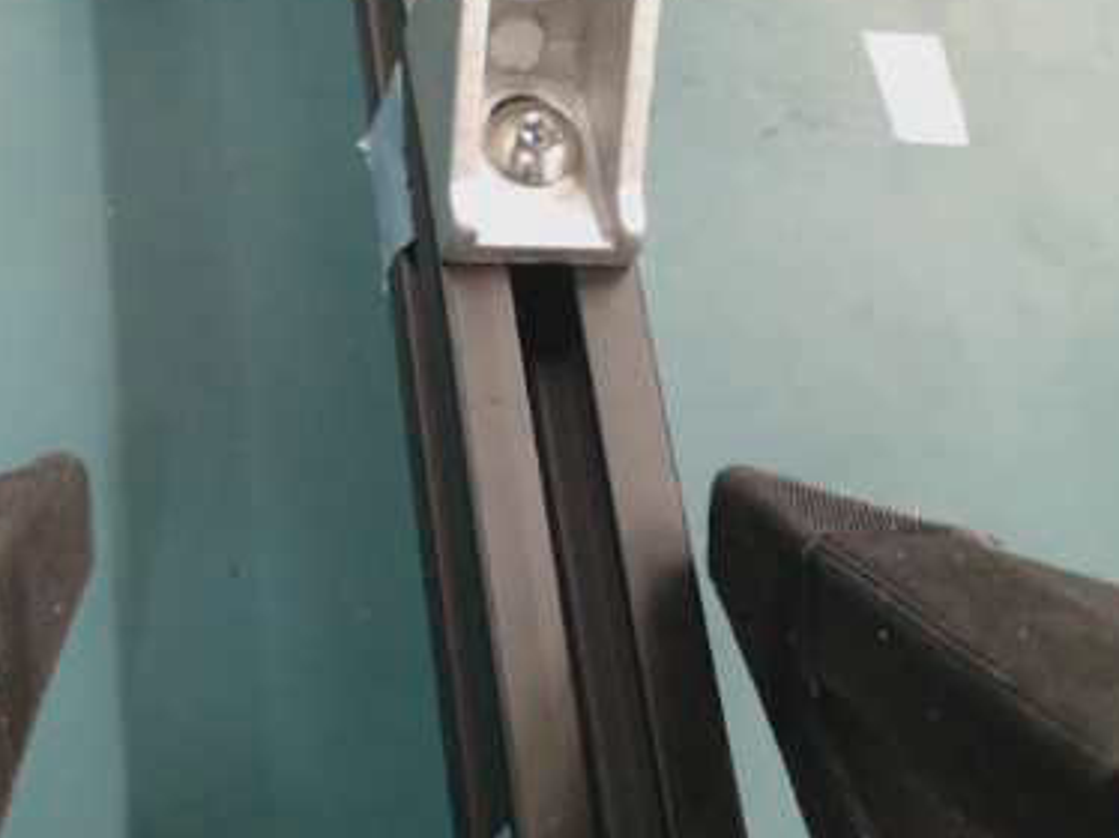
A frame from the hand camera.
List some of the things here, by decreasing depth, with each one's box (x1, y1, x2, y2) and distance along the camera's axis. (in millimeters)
white paper piece: [862, 30, 969, 147]; 247 mm
metal screw: [485, 96, 580, 186]; 178 mm

